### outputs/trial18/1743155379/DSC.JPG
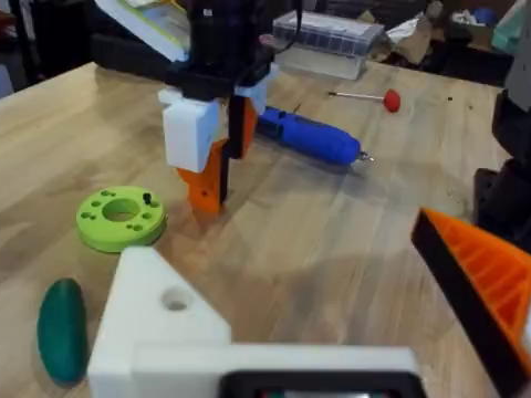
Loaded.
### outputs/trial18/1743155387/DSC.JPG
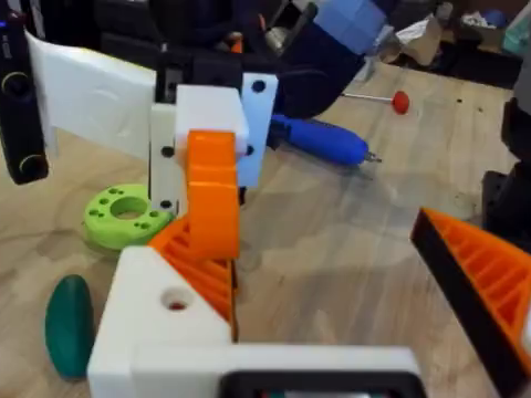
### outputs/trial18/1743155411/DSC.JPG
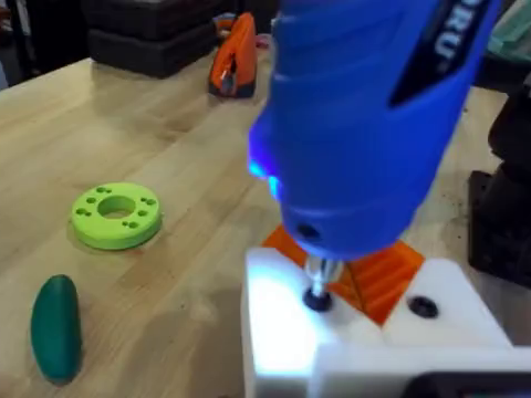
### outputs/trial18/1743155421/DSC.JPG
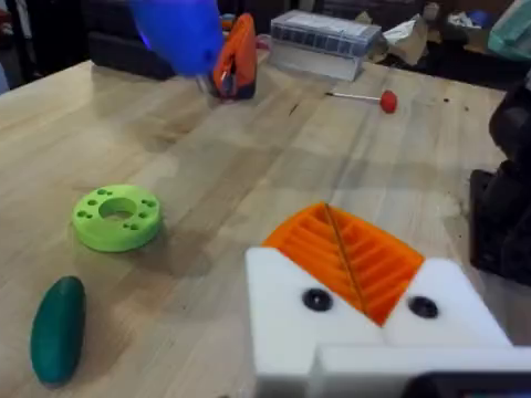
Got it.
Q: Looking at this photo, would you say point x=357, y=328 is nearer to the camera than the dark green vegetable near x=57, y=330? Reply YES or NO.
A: YES
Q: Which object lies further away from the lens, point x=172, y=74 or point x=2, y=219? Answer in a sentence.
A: In terms of distance to the camera, between point x=172, y=74 and point x=2, y=219 the larger belongs to point x=172, y=74.
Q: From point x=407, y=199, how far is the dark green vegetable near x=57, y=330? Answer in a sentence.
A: In the real scene, point x=407, y=199 and the dark green vegetable near x=57, y=330 are separated by 41.1 cm, point to point.
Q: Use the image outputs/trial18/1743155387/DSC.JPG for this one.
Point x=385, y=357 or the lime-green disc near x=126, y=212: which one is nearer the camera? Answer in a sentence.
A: Of the two, point x=385, y=357 and the lime-green disc near x=126, y=212, the one nearest the camera is point x=385, y=357.
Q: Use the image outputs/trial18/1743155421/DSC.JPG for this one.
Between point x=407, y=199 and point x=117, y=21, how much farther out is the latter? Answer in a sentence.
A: Subtracting the depth of point x=407, y=199 from that of point x=117, y=21 gives 17.7 cm.
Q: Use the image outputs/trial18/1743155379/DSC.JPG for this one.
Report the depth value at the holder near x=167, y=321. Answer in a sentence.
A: As far as I can tell, the holder near x=167, y=321 is 12.3 cm from the camera.
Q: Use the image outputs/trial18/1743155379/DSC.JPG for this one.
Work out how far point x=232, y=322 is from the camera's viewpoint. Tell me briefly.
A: The image puts point x=232, y=322 at a depth of 33.4 cm.
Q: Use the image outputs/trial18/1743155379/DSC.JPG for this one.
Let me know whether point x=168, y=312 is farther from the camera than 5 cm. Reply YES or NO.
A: YES
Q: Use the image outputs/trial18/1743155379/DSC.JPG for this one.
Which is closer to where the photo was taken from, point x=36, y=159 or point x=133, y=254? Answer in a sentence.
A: Comparing how far point x=36, y=159 and point x=133, y=254 are from the camera, the nearer is point x=133, y=254.
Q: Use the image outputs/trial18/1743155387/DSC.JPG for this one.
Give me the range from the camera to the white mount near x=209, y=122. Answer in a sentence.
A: In camera coordinates, the white mount near x=209, y=122 has a depth of 17.5 cm.
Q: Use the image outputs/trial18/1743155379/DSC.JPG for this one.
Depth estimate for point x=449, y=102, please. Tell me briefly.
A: From the lens, point x=449, y=102 is about 78.2 cm away.
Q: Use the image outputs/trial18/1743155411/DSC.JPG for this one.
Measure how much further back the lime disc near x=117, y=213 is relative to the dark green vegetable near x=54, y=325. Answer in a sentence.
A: Taking the dark green vegetable near x=54, y=325 as the reference, the lime disc near x=117, y=213 is farther away by 14.2 cm.
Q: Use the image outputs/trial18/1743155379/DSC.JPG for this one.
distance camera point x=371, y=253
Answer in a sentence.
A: From where the picture was taken, point x=371, y=253 is about 42.5 cm away.
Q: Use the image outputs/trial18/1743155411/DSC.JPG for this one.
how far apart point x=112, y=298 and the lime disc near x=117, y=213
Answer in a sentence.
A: Measured point to point, point x=112, y=298 and the lime disc near x=117, y=213 are 10.9 cm apart.
